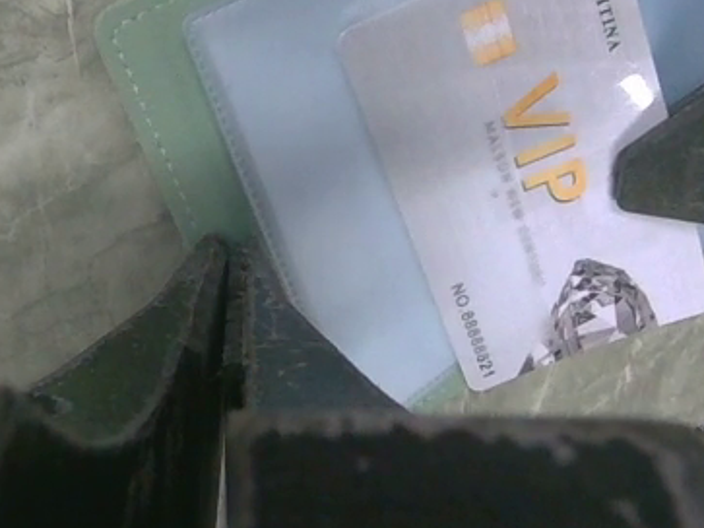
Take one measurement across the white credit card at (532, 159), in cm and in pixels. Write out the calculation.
Actual size: about 5.6 cm
Opposite edges: (398, 207), (663, 113)
Size in pixels = sqrt((663 - 398)^2 + (207 - 113)^2) = 281 px
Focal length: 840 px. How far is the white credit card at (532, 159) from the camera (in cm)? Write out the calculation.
Depth = focal length * actual size / size in pixels = 840 * 5.6 / 281 = 16.7 cm
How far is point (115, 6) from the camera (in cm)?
13.9
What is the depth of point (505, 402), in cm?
18.8
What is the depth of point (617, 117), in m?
0.16
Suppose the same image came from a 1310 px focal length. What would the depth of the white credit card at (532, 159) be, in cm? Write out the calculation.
Depth = focal length * actual size / size in pixels = 1310 * 5.6 / 281 = 26.1 cm
